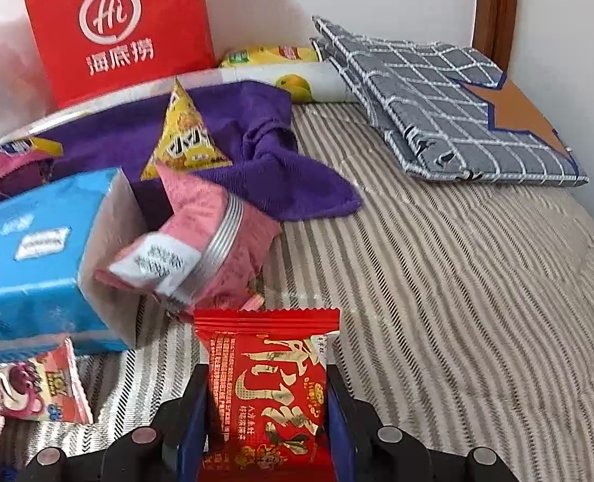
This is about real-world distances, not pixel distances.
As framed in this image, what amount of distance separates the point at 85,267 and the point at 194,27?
351 millimetres

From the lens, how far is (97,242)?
116 mm

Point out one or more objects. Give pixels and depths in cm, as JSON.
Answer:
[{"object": "yellow triangular packet", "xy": [184, 134], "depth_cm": 22.1}, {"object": "red snack packet", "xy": [271, 346], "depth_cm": 10.8}, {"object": "grey checked cushion", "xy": [447, 97], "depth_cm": 31.9}, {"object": "blue tissue pack", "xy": [6, 267], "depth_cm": 9.7}]

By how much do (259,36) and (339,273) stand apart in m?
0.441

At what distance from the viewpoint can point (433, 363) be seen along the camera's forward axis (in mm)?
132

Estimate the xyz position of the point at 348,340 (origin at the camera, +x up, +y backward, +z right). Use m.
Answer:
(-0.044, -0.142, 0.024)

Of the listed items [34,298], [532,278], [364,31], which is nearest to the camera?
[34,298]

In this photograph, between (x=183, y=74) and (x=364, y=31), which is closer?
(x=183, y=74)

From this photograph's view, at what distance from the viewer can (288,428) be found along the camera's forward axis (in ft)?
0.290

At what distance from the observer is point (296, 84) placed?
0.346 meters

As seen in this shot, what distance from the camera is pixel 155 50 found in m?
0.332

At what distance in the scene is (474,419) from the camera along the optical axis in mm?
110

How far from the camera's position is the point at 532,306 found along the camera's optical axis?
0.156 m

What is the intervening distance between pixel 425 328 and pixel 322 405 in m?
0.075

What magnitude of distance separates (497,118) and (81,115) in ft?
1.562

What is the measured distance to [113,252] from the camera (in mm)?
130

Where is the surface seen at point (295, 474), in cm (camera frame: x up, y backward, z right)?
(-7.3, -8.4, 0.1)

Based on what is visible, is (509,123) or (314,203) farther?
(509,123)
